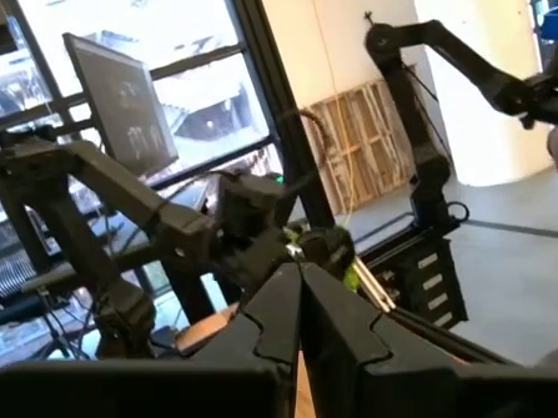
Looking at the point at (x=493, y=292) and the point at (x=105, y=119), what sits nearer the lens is the point at (x=105, y=119).
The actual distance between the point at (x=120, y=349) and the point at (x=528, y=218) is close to 2.61 metres.
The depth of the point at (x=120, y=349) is 0.58 metres.
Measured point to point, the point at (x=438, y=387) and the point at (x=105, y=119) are 0.99 metres apart.
